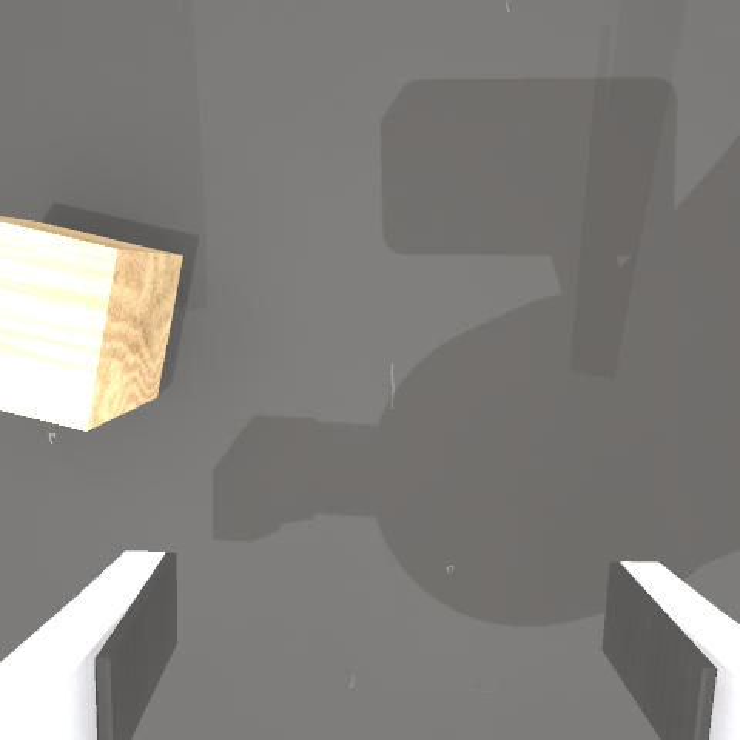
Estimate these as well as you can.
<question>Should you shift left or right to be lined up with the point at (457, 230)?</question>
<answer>Right.</answer>
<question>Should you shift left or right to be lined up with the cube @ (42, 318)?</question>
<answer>Left.</answer>
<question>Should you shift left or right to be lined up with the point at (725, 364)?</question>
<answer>Right.</answer>
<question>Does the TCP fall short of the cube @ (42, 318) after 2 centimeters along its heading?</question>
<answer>No.</answer>
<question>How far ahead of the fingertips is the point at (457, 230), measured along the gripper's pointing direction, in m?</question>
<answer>0.039 meters.</answer>
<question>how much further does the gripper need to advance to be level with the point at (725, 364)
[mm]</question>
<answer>33 millimeters.</answer>
